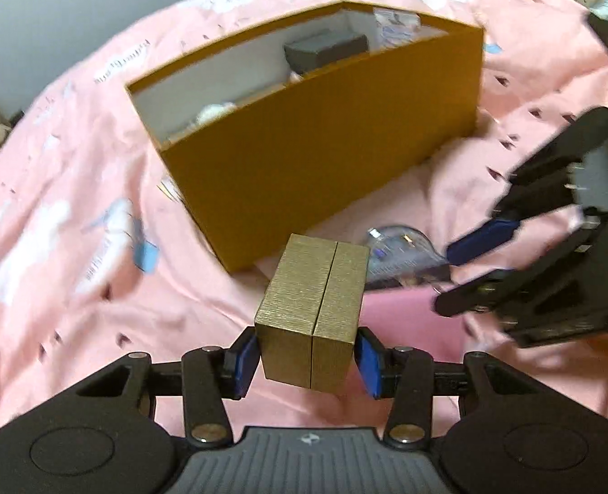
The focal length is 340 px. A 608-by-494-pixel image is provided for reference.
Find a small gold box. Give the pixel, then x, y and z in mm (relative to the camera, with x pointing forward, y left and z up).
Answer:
(315, 305), at (134, -4, -23)

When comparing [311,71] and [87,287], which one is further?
[311,71]

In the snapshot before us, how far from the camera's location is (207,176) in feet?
0.604

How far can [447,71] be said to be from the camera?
23.4cm

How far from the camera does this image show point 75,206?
0.292 m

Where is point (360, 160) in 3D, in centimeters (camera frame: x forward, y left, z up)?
(24.5, -4.2, 6.5)

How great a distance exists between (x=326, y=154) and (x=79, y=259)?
9.20 inches

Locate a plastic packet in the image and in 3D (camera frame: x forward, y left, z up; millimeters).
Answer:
(398, 27), at (288, -97, 230)

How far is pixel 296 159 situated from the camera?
212mm

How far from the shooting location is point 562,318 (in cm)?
9.8

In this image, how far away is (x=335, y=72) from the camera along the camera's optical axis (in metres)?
0.185

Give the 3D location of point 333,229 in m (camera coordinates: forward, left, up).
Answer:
(0.262, -0.023, 0.014)

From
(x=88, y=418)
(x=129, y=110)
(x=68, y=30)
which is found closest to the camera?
(x=88, y=418)

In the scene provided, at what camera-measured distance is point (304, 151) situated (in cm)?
21.1

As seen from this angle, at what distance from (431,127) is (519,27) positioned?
0.794ft

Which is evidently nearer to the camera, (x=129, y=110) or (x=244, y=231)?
(x=244, y=231)

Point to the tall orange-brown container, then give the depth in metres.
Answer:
[330, 155], 0.226 metres

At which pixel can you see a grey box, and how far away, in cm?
(325, 49), 31.6 cm

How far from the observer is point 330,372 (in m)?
0.137

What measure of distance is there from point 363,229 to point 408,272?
52 mm

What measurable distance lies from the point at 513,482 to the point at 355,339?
0.095m
